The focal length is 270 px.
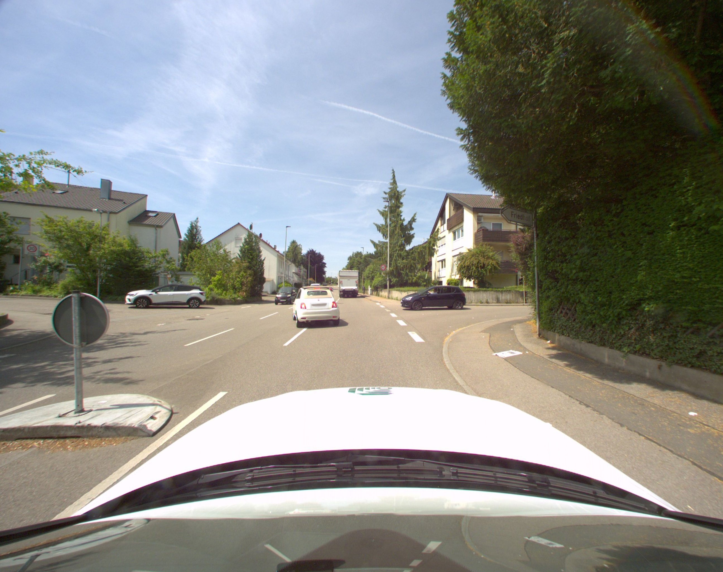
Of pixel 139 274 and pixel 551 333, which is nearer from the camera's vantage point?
pixel 551 333

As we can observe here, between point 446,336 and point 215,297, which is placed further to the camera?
point 215,297

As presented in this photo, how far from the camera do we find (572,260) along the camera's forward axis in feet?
16.6

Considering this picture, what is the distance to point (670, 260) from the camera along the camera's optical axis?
331cm

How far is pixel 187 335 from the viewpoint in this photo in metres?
8.69

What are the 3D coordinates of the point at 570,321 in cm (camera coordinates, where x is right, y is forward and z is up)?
(406, 538, -73)

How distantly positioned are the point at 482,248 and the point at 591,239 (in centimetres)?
1814

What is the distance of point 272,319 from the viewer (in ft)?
41.7

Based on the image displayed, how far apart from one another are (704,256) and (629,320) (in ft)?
4.37

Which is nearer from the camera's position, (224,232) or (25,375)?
(25,375)

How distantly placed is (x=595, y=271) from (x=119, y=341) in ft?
38.8

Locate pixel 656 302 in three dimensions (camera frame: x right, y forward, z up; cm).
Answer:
(374, 349, -23)

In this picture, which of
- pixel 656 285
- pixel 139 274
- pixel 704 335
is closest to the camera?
pixel 704 335

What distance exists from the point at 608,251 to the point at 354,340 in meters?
5.62

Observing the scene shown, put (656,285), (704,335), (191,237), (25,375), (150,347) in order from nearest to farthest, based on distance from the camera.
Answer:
(704,335) < (656,285) < (25,375) < (150,347) < (191,237)

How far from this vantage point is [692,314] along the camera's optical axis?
315 centimetres

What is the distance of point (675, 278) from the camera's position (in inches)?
129

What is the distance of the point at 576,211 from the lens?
5.31m

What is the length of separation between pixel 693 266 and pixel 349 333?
713 cm

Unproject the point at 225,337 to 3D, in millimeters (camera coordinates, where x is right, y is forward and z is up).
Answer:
(-4318, 8272, -1607)

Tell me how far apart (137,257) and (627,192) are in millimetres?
25647

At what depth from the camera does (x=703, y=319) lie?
3044 millimetres

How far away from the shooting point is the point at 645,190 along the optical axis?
12.1 ft
